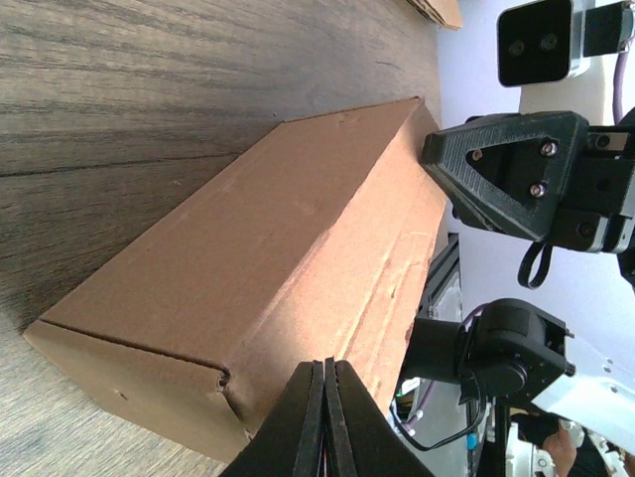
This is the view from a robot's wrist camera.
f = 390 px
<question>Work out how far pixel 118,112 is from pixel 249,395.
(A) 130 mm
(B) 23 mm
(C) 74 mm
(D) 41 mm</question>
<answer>A</answer>
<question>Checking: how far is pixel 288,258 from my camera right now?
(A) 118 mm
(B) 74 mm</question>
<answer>A</answer>
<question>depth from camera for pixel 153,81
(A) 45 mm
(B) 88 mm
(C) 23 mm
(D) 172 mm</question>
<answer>D</answer>
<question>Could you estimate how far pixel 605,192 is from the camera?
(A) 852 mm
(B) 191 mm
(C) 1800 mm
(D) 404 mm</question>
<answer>B</answer>
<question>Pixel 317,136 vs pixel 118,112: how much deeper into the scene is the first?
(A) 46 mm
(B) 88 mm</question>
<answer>A</answer>
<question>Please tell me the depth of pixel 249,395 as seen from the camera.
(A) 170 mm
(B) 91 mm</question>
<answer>B</answer>
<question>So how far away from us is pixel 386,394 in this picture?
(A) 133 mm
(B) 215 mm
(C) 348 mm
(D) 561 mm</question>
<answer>A</answer>
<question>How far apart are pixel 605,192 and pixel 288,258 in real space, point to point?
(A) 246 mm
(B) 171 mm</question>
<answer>B</answer>
